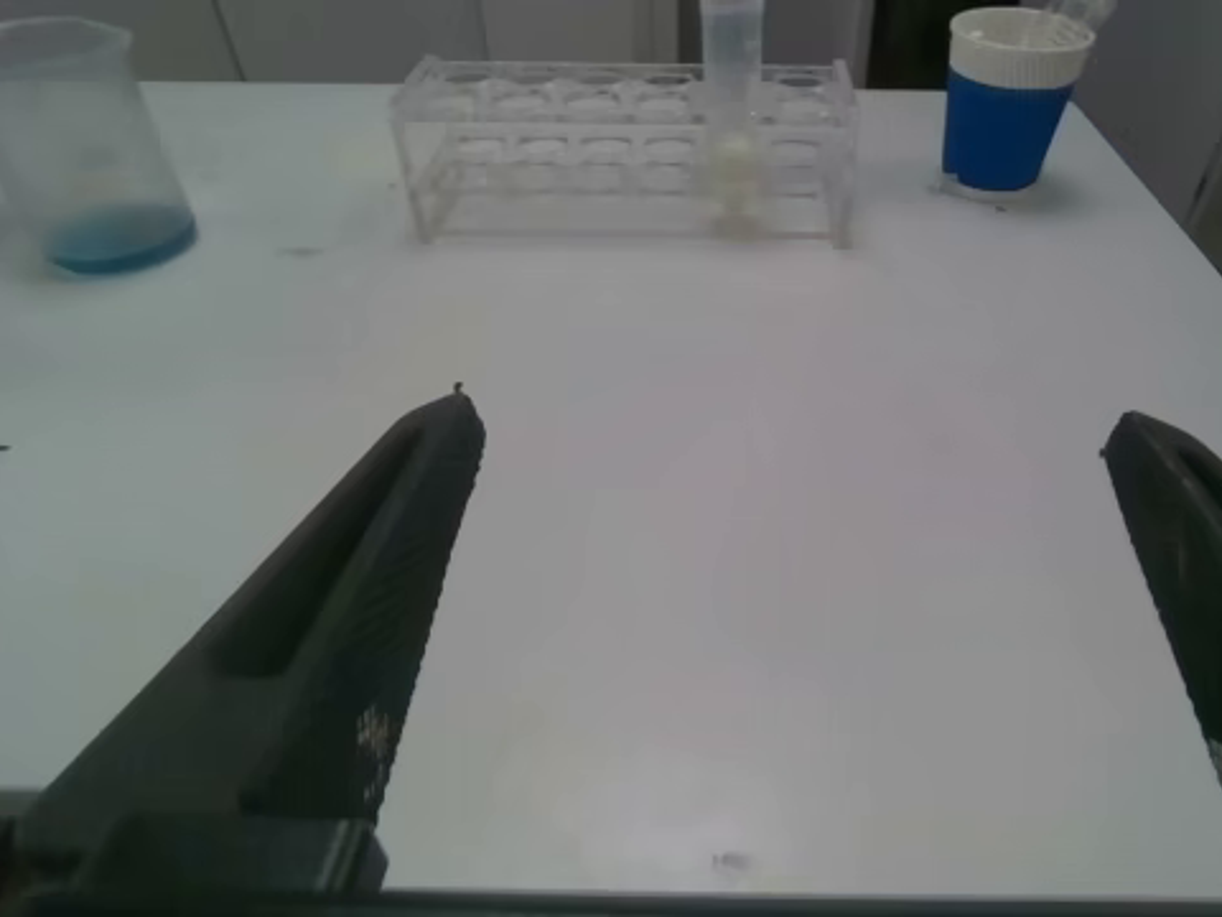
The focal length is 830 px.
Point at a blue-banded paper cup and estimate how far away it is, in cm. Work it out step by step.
Position in the image: (1022, 49)
Opposite edges: (948, 101), (1063, 107)
Apparent size = √((1063 − 948)² + (107 − 101)²) = 115 px
Real size ≈ 6.2 cm
Distance = focal length × real size ÷ apparent size = 830 × 6.2 ÷ 115 = 44.7 cm
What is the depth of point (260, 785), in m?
0.063
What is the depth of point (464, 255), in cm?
44.2
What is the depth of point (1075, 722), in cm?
24.4
